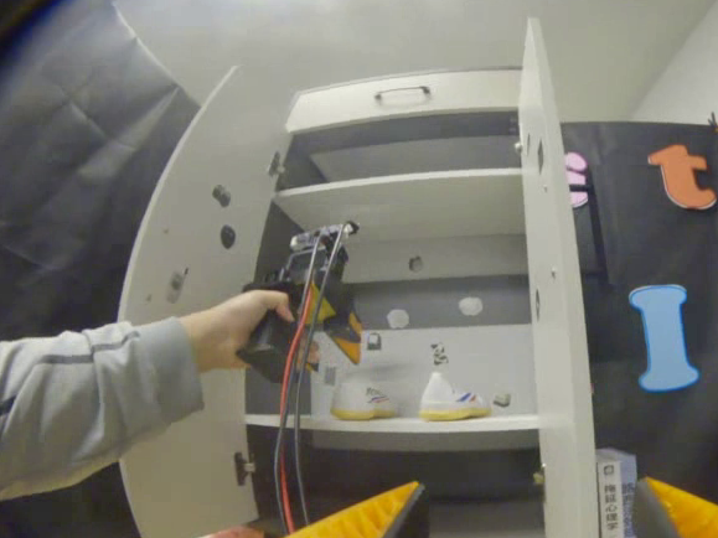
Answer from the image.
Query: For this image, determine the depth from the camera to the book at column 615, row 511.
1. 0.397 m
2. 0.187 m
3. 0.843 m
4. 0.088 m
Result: 1
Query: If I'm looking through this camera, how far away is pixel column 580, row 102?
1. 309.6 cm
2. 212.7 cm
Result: 2
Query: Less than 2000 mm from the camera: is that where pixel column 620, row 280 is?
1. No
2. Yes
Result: 2
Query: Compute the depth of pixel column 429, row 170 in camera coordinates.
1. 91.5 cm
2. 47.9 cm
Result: 1
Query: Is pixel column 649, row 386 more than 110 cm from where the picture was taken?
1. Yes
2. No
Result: 2
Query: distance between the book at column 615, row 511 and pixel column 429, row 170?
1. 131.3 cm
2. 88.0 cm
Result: 2
